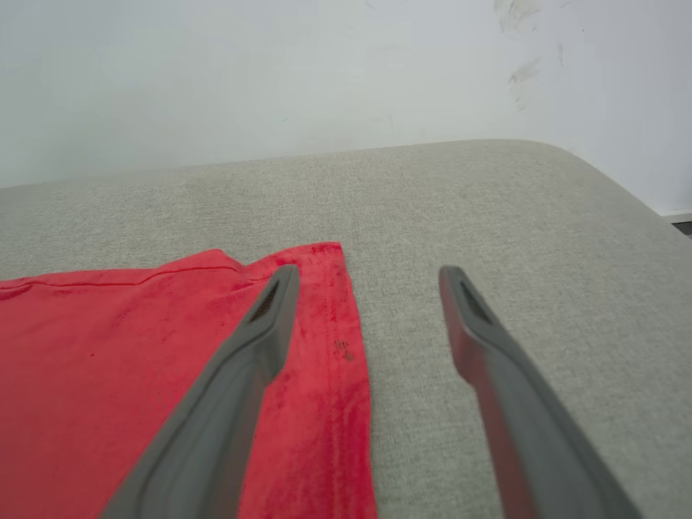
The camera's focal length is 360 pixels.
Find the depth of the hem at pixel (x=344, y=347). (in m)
About 0.173 m
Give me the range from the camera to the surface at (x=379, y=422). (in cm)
About 15.3 cm
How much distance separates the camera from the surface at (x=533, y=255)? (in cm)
About 22.3 cm
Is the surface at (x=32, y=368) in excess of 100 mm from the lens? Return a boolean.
True
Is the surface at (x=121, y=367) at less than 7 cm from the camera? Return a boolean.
False
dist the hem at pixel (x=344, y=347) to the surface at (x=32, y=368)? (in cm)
About 15.7 cm
